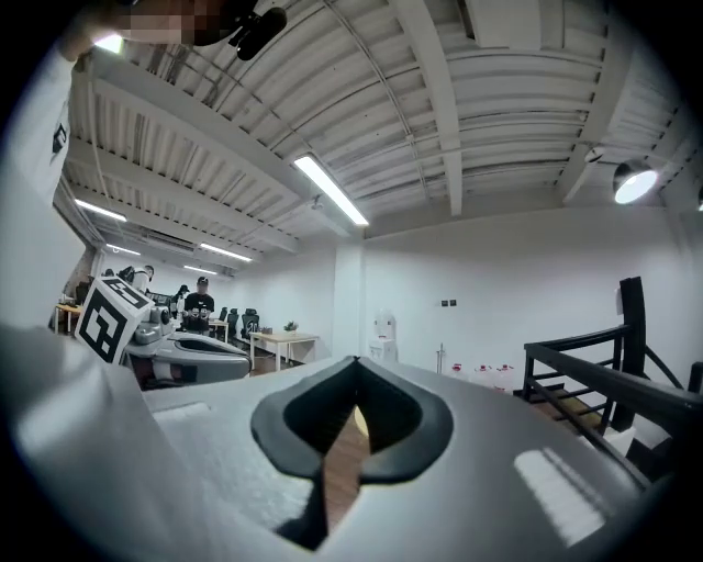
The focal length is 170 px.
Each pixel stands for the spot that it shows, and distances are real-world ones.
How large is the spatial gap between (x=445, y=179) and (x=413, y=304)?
5.622 feet

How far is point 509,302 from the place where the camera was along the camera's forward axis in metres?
1.608

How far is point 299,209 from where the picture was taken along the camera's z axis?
2.569 metres

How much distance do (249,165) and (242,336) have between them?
13.739 ft

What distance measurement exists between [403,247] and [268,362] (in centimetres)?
358.1

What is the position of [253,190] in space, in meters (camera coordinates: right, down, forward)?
(-1.498, -1.279, 2.059)

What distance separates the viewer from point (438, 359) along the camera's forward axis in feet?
6.357

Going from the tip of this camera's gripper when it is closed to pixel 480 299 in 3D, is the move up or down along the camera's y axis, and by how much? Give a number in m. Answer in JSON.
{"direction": "down", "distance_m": 0.220}

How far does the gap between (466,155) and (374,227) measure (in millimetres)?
1728

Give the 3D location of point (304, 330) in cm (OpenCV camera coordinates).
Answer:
(-103.3, 109.0, 323.6)

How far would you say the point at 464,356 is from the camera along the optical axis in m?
1.784

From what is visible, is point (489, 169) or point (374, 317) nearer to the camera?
point (489, 169)

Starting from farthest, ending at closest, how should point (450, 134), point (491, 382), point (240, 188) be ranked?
point (240, 188) > point (491, 382) > point (450, 134)

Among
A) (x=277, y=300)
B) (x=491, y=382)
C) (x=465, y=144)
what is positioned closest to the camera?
(x=465, y=144)

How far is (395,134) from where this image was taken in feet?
4.267

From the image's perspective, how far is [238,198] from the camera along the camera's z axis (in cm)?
218.2

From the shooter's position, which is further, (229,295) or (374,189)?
(229,295)

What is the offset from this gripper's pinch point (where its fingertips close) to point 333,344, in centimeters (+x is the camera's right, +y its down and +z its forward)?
(-35.3, 103.3, 249.1)

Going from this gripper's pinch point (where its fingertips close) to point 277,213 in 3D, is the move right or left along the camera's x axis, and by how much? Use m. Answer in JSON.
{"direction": "left", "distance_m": 1.302}

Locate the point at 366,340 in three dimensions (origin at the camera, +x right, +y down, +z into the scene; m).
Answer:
(0.171, 1.003, 2.541)

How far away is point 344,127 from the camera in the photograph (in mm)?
1256

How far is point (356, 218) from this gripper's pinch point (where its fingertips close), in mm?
1908

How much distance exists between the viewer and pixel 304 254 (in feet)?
11.901

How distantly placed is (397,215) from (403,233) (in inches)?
13.52

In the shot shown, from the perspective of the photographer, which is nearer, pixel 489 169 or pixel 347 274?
pixel 489 169

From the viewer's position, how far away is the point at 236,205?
2361 mm

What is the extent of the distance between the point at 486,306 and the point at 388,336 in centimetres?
133.4
